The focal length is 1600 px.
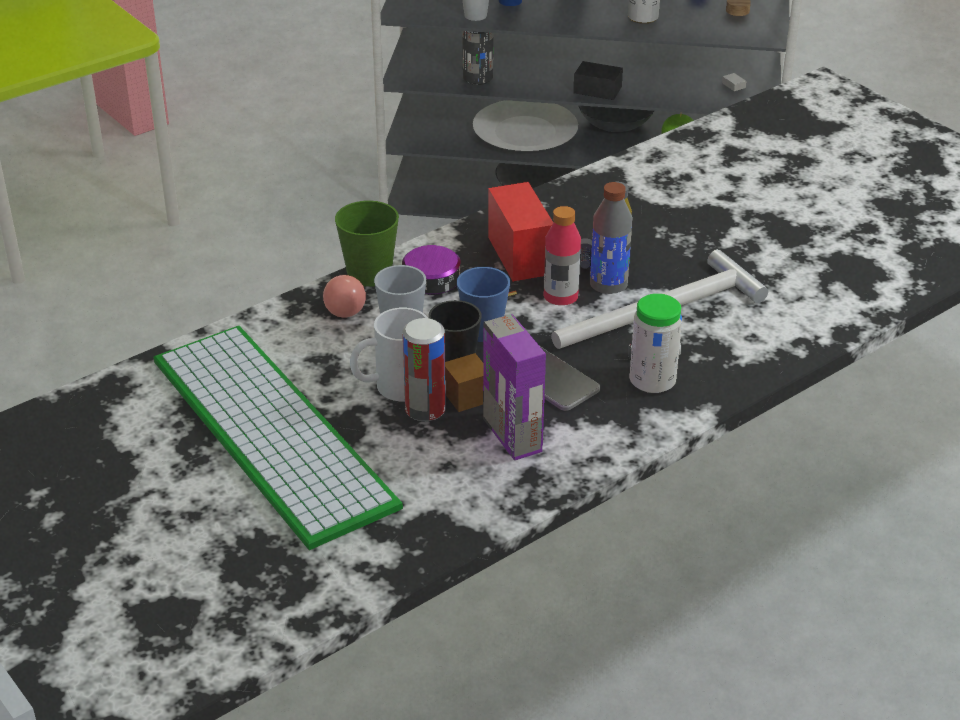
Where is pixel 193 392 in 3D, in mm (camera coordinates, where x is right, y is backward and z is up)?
(-376, -2104, -43)

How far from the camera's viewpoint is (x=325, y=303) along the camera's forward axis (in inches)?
88.31

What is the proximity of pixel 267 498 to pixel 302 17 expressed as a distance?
9.171 ft

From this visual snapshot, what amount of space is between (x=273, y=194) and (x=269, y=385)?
171.5 centimetres

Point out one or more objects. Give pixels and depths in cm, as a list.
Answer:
- cup (367, 238): 225.7 cm
- block (518, 229): 228.6 cm

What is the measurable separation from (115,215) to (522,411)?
77.63 inches

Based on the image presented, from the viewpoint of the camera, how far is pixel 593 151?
3.602 meters

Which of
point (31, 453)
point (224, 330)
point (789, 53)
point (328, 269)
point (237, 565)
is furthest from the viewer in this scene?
point (328, 269)

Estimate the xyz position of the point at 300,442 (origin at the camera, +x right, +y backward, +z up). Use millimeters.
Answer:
(-227, -2025, -104)

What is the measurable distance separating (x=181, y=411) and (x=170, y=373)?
0.068 meters

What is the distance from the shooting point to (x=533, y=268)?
7.653 feet

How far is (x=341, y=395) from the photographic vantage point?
2.126 metres

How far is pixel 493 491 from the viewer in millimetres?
1979

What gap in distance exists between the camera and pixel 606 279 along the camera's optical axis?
7.536ft

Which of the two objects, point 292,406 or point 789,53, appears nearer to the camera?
point 292,406

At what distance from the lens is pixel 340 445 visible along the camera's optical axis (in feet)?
6.629

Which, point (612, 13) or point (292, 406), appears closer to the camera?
point (292, 406)

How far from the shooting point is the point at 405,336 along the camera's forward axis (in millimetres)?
2012
